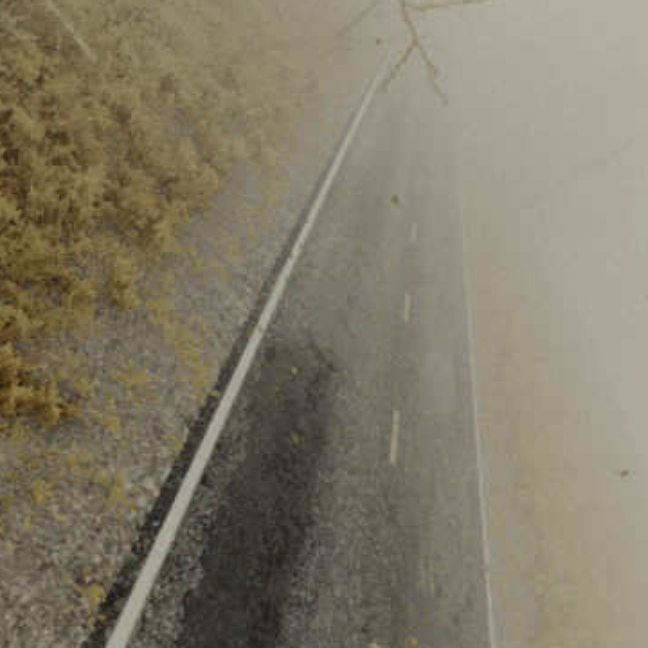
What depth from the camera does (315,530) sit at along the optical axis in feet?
26.6

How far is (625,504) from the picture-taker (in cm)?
2524

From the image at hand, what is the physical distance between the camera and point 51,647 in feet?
15.9

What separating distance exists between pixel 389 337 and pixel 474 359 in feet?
21.3

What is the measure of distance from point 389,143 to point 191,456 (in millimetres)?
18795

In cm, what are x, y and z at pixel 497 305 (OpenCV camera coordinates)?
(754, -76, 2545)

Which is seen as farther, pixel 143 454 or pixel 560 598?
pixel 560 598

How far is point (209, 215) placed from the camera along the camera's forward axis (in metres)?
10.5

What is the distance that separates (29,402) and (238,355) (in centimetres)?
363

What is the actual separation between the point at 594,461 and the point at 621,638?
31.9 feet

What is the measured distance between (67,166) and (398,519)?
305 inches

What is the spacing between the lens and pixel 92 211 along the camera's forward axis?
25.2 ft

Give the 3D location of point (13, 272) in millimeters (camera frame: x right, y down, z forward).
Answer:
(-3501, -567, 6403)

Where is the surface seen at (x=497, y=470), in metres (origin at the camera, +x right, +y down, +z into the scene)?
(4.80, 4.10, 15.97)

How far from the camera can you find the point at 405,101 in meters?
30.4

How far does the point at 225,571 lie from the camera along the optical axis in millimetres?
6544

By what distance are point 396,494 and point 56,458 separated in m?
6.37

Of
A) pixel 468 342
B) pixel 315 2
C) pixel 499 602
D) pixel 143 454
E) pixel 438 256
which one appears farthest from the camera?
pixel 315 2

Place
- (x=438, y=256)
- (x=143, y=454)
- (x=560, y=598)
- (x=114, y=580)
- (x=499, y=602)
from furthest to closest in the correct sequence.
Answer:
(x=438, y=256) → (x=560, y=598) → (x=499, y=602) → (x=143, y=454) → (x=114, y=580)

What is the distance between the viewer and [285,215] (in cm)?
1297

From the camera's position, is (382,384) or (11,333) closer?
(11,333)
